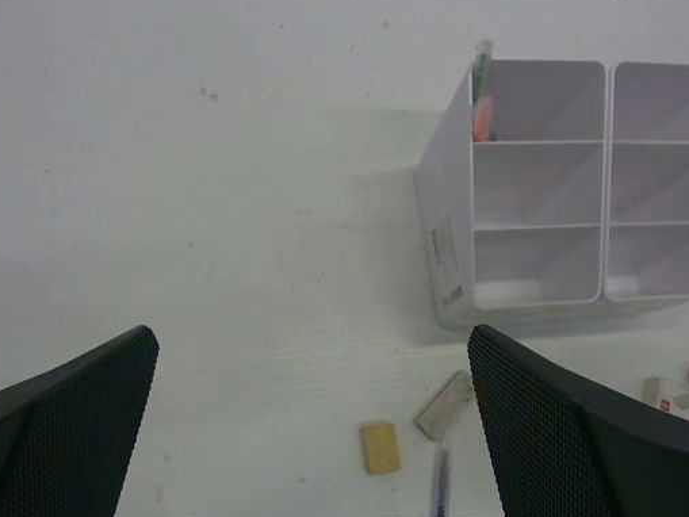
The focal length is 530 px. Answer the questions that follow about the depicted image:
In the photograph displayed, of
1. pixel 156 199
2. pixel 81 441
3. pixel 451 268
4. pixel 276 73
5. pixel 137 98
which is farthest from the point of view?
pixel 276 73

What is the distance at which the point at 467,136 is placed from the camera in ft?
1.104

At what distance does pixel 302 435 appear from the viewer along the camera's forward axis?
14.41 inches

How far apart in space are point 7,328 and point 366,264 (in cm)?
26.2

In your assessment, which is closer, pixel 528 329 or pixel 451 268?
pixel 451 268

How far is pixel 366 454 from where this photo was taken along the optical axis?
1.193 ft

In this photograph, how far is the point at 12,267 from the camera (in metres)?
0.371

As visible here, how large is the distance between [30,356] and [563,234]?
1.235ft

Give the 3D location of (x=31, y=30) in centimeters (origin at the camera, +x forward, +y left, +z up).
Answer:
(43.6, 26.1, 19.0)

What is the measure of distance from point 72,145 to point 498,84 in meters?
0.320

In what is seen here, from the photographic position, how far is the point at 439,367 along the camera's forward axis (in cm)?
39.9

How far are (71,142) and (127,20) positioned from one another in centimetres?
12.6

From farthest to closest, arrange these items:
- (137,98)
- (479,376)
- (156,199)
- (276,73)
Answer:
1. (276,73)
2. (137,98)
3. (156,199)
4. (479,376)

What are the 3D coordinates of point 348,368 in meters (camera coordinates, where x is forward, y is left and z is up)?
(0.387, -0.003, -0.081)

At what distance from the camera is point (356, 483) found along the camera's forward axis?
361 mm

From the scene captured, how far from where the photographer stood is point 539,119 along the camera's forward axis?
0.391 metres

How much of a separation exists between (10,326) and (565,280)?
0.400 meters

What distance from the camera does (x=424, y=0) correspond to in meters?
0.518

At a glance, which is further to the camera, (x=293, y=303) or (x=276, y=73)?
(x=276, y=73)

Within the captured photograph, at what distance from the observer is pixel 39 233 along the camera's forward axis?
0.382m

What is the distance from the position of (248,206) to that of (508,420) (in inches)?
12.99

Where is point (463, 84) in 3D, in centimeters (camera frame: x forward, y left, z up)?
(33.9, -7.6, 11.0)

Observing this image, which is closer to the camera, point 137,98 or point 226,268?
point 226,268
